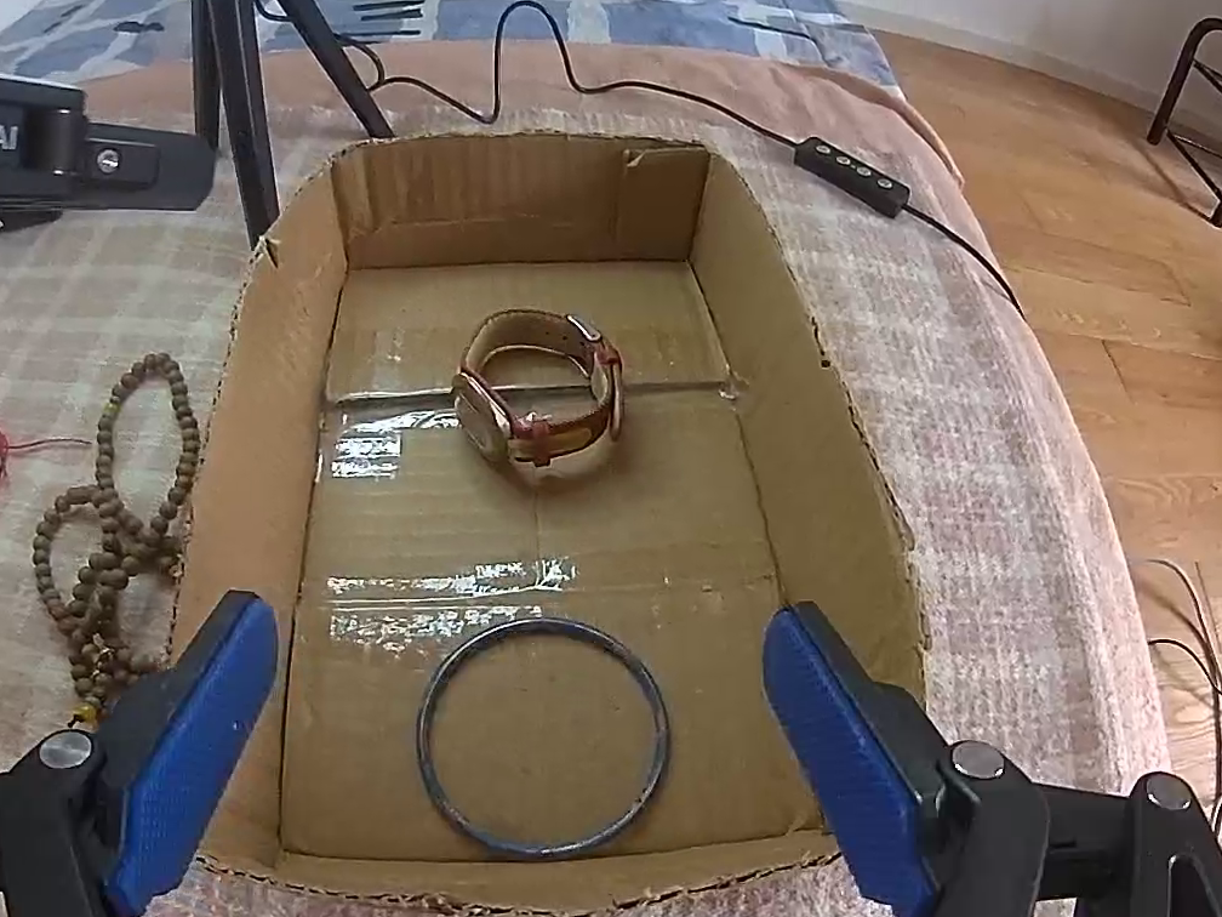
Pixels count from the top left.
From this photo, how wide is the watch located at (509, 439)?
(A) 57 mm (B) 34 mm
A

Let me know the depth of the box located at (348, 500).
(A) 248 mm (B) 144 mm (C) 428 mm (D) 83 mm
A

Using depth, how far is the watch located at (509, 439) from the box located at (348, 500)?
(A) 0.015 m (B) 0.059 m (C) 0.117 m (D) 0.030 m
B

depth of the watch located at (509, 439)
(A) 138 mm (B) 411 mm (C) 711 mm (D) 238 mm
D

